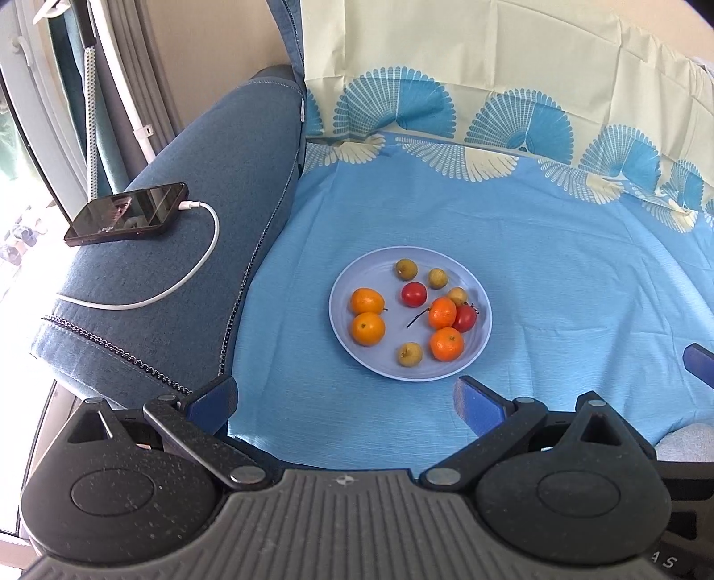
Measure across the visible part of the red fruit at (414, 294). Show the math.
True size ≈ 3.3 cm
Edges: (399, 294), (427, 294)
Size in the image = 427 - 399 = 28 px
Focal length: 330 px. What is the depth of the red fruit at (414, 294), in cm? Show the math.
Depth = focal length × true size / size in the image = 330 × 3.3 / 28 = 38.9 cm
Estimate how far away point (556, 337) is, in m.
0.37
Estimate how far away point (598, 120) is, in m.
0.51
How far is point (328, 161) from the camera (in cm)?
60.6
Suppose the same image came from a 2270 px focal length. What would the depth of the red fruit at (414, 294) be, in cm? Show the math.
Depth = focal length × true size / size in the image = 2270 × 3.3 / 28 = 267.5 cm
